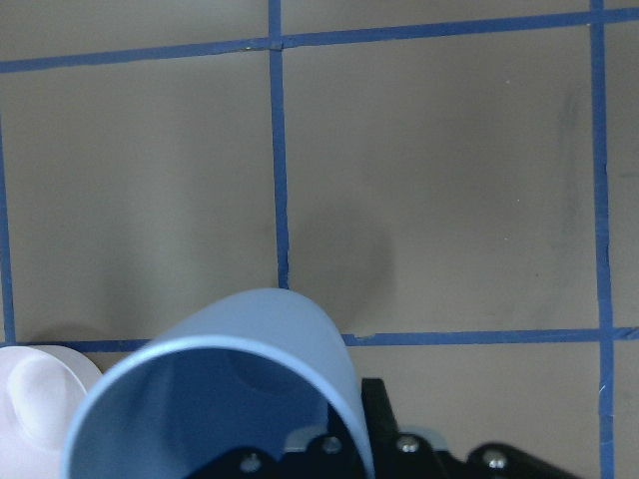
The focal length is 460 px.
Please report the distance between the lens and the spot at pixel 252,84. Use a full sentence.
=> Seen from the camera, the spot at pixel 252,84 lies at a depth of 36.4 centimetres.
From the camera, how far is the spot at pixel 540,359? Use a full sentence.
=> The z-distance from the camera to the spot at pixel 540,359 is 35.2 centimetres.
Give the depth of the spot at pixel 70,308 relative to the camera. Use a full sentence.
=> By my estimate, the spot at pixel 70,308 is 38.5 centimetres from the camera.
